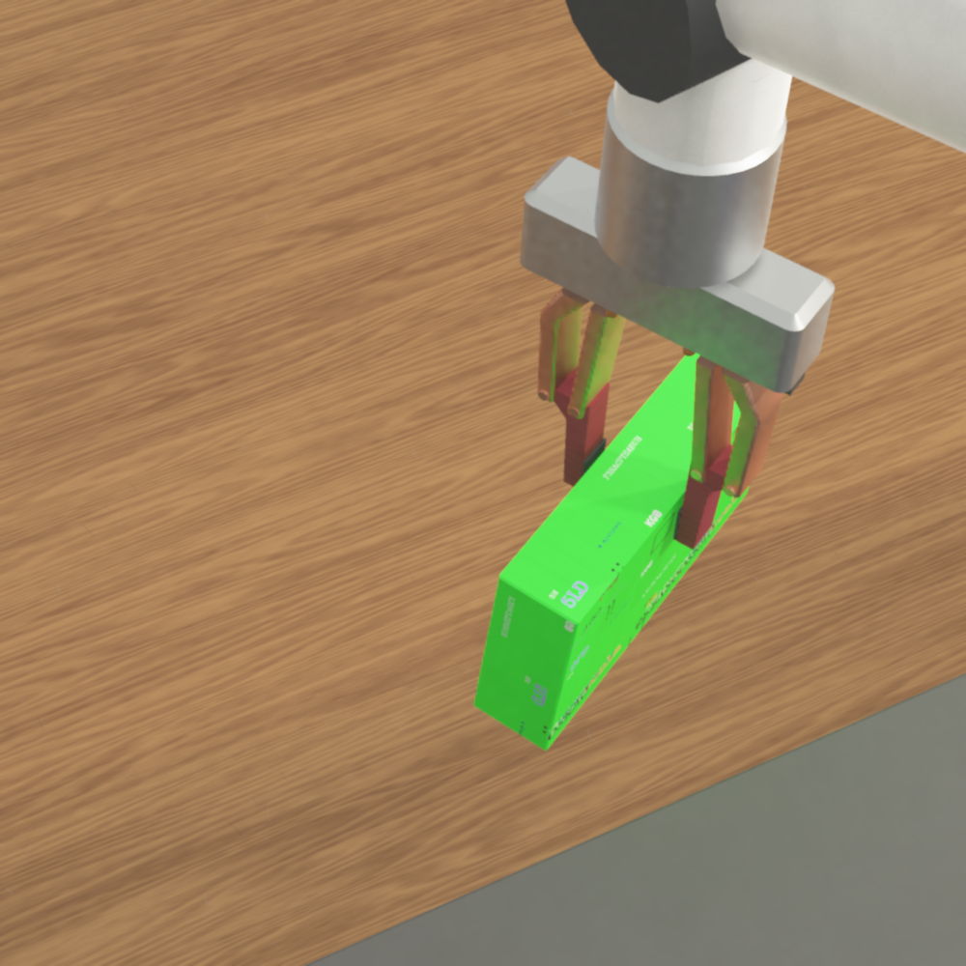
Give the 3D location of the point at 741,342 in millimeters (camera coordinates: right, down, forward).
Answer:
(94, -51, 850)

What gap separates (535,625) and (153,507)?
4.733ft

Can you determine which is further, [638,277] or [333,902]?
[333,902]

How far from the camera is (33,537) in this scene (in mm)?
2293

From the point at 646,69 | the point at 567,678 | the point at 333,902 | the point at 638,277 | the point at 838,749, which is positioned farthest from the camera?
the point at 333,902

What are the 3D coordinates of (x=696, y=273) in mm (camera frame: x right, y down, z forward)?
(76, -74, 828)

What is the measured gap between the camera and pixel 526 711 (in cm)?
96.1

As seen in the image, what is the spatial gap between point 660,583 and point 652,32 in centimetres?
32.4

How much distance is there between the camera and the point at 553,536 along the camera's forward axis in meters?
0.92

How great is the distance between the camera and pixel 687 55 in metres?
0.72

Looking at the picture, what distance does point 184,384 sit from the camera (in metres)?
2.42

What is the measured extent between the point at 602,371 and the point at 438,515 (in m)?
1.38

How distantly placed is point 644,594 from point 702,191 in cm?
23.7

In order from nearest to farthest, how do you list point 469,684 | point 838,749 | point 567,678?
point 567,678 → point 838,749 → point 469,684

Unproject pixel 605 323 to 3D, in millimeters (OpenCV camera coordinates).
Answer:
(47, -61, 895)

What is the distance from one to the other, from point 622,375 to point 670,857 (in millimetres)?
1454

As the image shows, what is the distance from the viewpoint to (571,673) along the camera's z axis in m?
0.94

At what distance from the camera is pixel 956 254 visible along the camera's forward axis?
8.290ft

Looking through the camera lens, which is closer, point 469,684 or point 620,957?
point 620,957

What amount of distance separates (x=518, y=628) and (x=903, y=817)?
205 mm

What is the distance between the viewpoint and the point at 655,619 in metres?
2.22

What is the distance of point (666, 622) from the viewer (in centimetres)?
222.0

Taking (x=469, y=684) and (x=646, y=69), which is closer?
(x=646, y=69)
